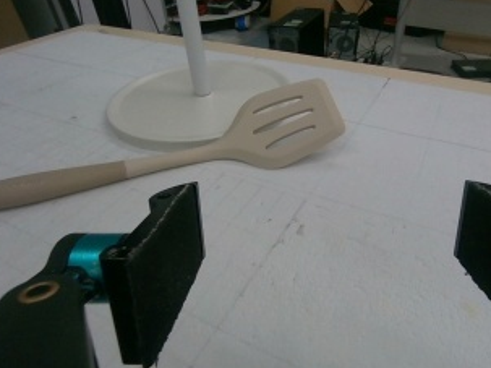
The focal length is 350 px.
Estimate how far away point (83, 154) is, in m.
0.334
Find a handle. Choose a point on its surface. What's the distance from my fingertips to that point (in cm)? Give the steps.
Where the fingertips would meet: pixel (320, 209), depth ≈ 11.2 cm
Handle: pixel (36, 187), depth ≈ 27.7 cm
Forward = object depth − fingertip depth = 27.7 − 11.2 = 16.5 cm
Right of the fingertips ≈ -21.2 cm
Down from the fingertips ≈ -0.8 cm
Straight-line distance = √(forward² + right² + down²) = √(16.5² + (-21.2)² + (-0.8)²) = 26.9 cm
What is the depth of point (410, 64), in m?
2.222
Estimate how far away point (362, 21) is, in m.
2.738
